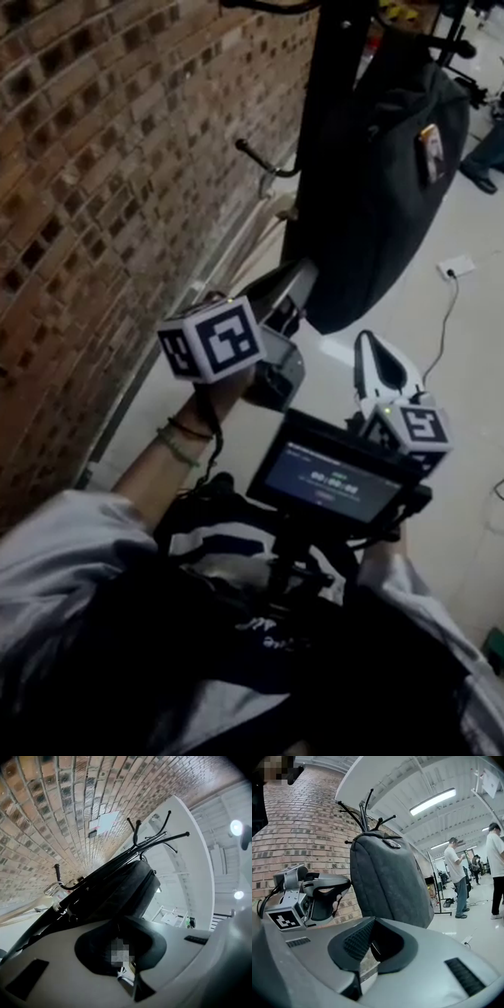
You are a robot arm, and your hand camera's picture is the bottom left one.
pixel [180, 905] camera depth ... 2.36m
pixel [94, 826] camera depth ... 0.53m
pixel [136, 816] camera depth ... 0.80m
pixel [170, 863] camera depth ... 1.72m
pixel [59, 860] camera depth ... 0.59m
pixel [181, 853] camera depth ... 1.38m
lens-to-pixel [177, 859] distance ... 1.54m
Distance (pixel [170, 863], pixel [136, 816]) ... 1.40m
